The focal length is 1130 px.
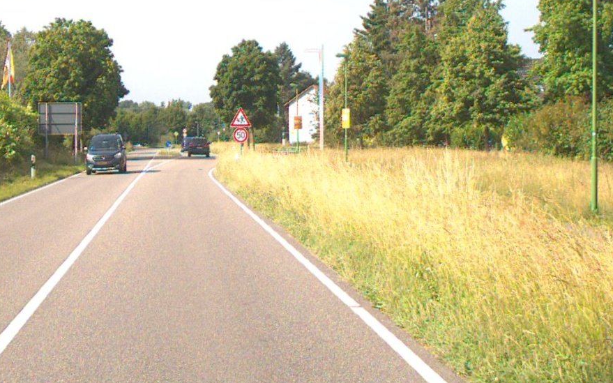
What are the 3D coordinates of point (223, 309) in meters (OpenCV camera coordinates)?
(-0.77, 1.04, 10.42)

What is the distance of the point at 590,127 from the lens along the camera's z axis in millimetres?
41903

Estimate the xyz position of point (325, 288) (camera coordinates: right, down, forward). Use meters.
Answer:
(0.19, 0.97, 12.03)

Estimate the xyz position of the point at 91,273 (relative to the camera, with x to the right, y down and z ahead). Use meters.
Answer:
(-2.48, 0.91, 12.92)

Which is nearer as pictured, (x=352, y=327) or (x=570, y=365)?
(x=570, y=365)

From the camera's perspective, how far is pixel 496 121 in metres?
61.1

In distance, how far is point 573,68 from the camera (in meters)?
73.9

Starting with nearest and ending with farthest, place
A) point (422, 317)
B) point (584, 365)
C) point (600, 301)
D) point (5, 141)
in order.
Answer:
point (584, 365), point (600, 301), point (422, 317), point (5, 141)

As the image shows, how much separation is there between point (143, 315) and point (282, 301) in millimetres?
1716

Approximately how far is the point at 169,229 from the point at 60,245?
130 inches

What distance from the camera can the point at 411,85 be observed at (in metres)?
80.2

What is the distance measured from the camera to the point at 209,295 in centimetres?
1124

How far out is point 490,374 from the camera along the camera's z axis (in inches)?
297

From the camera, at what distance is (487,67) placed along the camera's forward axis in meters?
59.8

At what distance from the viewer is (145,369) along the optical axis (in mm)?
7602

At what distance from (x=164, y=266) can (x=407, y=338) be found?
17.3ft

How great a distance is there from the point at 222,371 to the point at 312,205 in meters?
11.4

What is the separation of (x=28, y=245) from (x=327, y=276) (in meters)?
5.33

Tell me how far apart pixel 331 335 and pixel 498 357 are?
1648 mm

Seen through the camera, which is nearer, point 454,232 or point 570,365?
point 570,365

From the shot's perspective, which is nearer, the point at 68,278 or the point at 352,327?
the point at 352,327

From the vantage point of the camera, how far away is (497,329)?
27.4 feet

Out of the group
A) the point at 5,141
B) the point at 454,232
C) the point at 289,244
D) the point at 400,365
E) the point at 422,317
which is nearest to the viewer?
the point at 400,365
